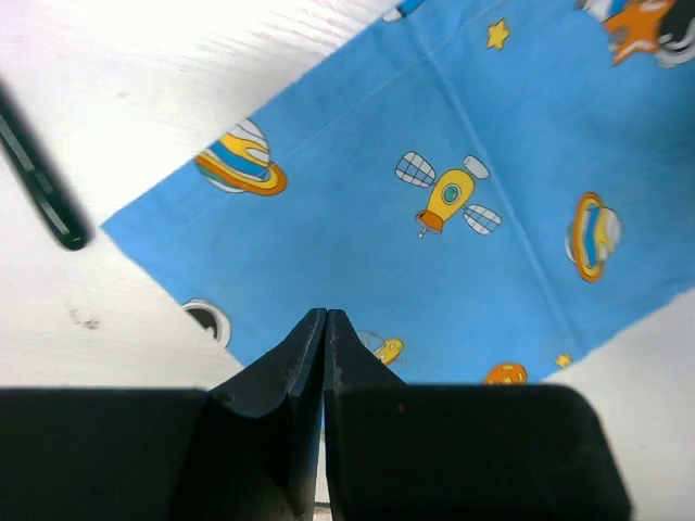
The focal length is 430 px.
Prompt: So how far away from us is the spot at <635, 500> in this picture? No need to be exact.
Response: 389 mm

Prompt: Find the depth of the spot at <285, 58>. No need to be exact.
Response: 197 mm

Prompt: The spot at <165, 93> — depth? No need to be exact.
Response: 197 mm

Prompt: Camera distance of the spot at <546, 30>? No need to be exact.
Response: 204 mm

Prompt: Find the distance between the spot at <165, 211> and the camera. No need to be exact.
Response: 220 mm

Prompt: does the spot at <341, 106> sit further than 400 mm away from the lens
Response: no

Prompt: Work out how far the spot at <165, 211> is from the spot at <635, 500>. No need to be exact.
Response: 470 mm

